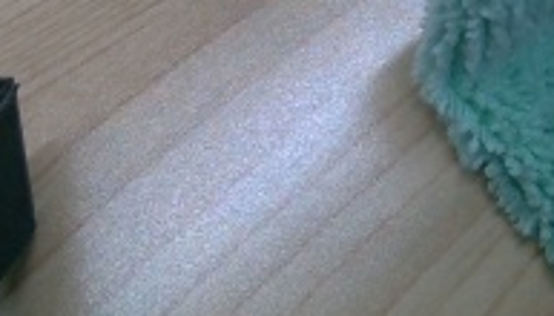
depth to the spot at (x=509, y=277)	9.7 centimetres
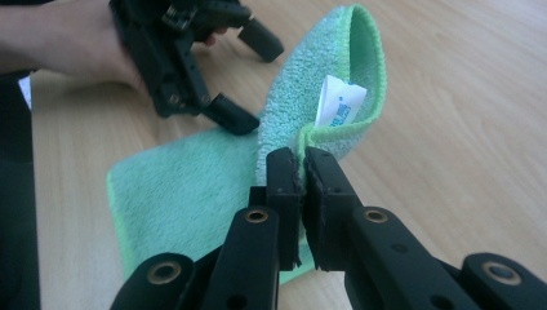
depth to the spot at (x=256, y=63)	27.9 centimetres
